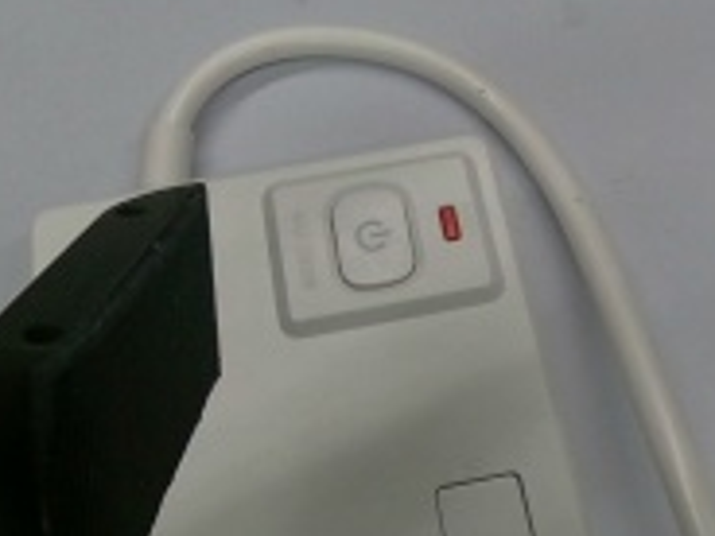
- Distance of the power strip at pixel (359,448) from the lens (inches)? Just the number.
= 5.4
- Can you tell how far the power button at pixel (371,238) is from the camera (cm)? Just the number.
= 14.8
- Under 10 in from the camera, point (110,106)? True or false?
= true
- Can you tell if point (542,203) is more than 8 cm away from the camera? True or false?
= true
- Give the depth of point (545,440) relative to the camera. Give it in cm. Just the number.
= 13.6
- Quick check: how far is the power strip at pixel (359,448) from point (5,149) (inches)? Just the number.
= 4.3
